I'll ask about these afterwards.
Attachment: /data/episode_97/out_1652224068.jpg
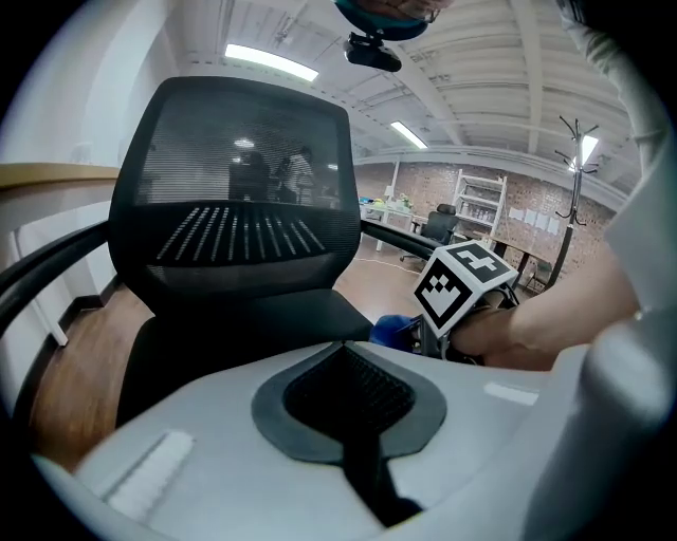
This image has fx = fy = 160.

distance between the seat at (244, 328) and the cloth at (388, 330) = 26.9 centimeters
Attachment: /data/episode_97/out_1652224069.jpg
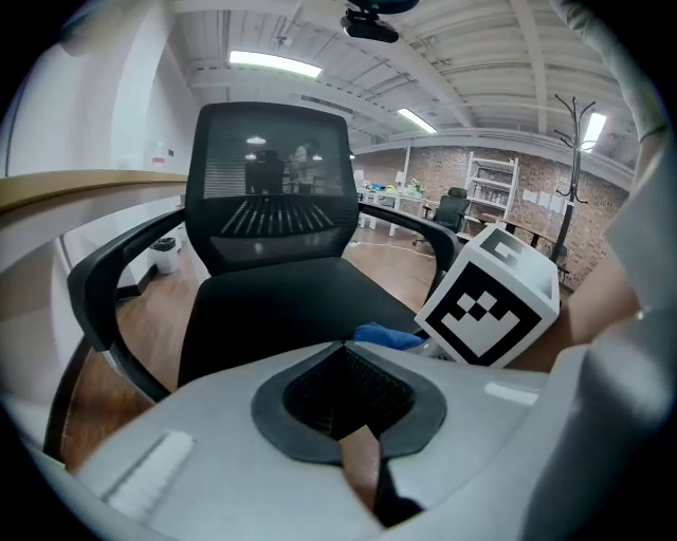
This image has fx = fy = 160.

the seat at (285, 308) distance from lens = 34.7 centimeters
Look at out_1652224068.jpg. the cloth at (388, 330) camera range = 26.2 centimeters
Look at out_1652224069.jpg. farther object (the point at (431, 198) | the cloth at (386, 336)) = the point at (431, 198)
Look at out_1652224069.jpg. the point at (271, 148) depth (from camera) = 38.0 centimeters
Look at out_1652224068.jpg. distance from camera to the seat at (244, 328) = 27.2 centimeters
